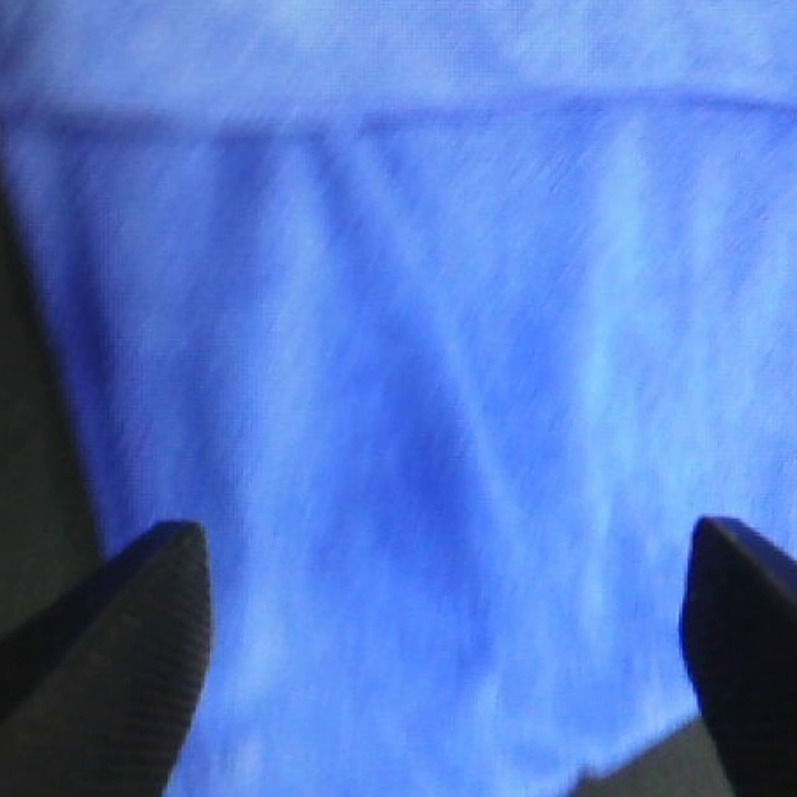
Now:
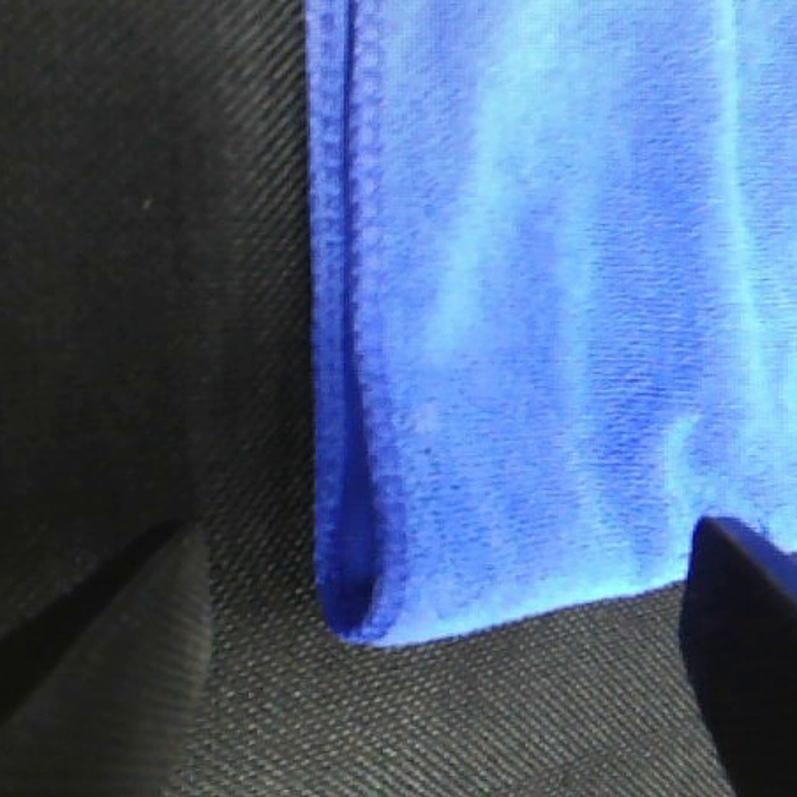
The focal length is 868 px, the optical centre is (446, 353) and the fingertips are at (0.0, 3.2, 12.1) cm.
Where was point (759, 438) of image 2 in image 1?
[563, 676]
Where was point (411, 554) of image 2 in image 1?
out of view
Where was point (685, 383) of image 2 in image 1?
[483, 649]
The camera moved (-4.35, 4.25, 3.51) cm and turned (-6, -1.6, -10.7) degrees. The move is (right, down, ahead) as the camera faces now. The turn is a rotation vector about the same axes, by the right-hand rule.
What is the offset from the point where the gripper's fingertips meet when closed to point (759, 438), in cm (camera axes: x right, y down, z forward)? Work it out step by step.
In image 1: (563, 676)
Lens distortion: small
With the camera's turn undone = (563, 676) rotated by (6, 1.6, 10.7) degrees = (531, 595)
Disparity in x = 531 − 759 = -228 px
Pixels from centre = 531 − 446 = 85 px
Depth = (focal length × move right − pixels from centre × move ahead) / disparity = (868 × (-4.35) − 85 × 3.51) / (-228) = (-3775.8 − 298.35) / (-228) = -4074.15 / (-228) = 17.9 cm
Right of the camera = (x − centre x) × depth / focal length = (759 − 446) × 17.9 / 868 = 6.5 cm
Down from the camera = (y − centre y) × depth / focal length = (438 − 353) × 17.9 / 868 = 1.8 cm
From the fingertips = (right, down, depth) − fingertips = (6.5, 1.8, 17.9) − (0.0, 3.2, 12.1) = (6.5, -1.4, 5.8) cm
Between the fingers? no
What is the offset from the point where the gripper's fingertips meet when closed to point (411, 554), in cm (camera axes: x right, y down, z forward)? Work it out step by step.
In image 1: out of view, so can't triangulate
Depth ≈ 14.2 cm
Right of the camera = (x − centre x) × depth / focal length = (411 − 446) × 14.2 / 868 = -0.6 cm
Down from the camera = (y − centre y) × depth / focal length = (554 − 353) × 14.2 / 868 = 3.3 cm
From the fingertips = (right, down, depth) − fingertips = (-0.6, 3.3, 14.2) − (0.0, 3.2, 12.1) = (-0.6, 0.1, 2.1) cm
Between the fingers? no
